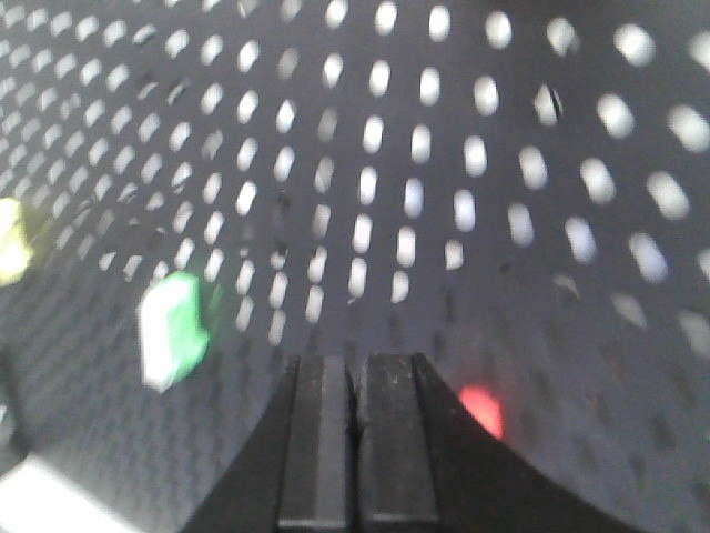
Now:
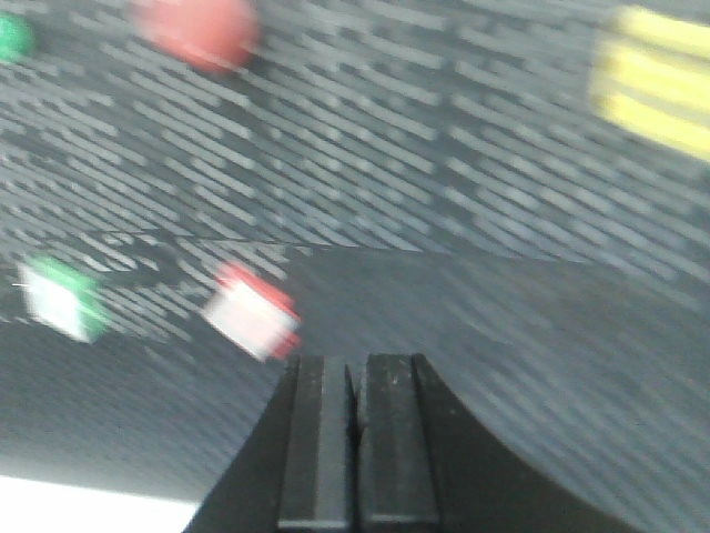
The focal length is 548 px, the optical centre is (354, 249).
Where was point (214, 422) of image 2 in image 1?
out of view
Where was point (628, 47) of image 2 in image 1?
out of view
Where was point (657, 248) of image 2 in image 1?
out of view
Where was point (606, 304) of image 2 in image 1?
out of view
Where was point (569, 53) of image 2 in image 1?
out of view
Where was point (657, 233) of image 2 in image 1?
out of view
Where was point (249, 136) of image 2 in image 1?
[587, 258]
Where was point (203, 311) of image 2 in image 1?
hidden
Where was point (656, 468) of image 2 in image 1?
out of view
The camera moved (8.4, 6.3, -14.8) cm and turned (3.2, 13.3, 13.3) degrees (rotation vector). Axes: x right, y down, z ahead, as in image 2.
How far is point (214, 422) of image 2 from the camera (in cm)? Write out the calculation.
Match in image 1: out of view, so can't triangulate
Depth ≈ 37.6 cm
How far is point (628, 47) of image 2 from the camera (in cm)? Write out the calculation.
Match in image 1: out of view, so can't triangulate
Depth ≈ 25.3 cm
